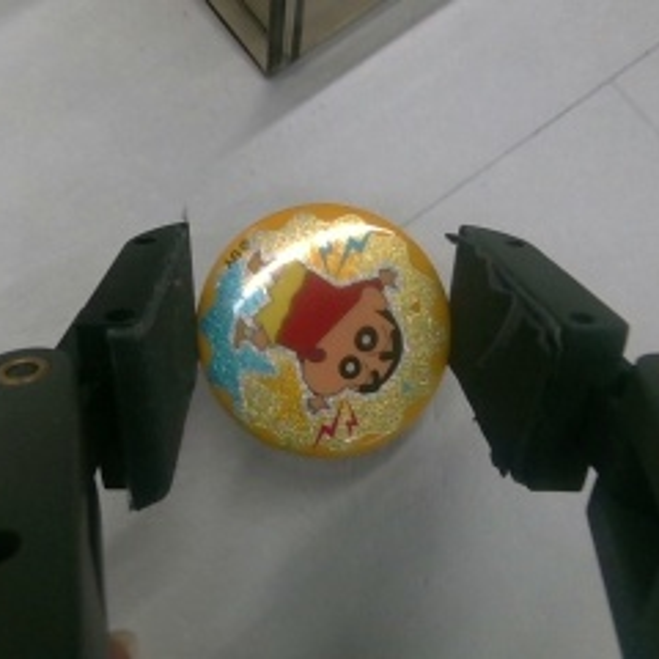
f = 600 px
| the round badge near (325, 303) depth (from camera) | 0.093 metres |
| the round badge near (325, 303) measured width | 0.041 metres |
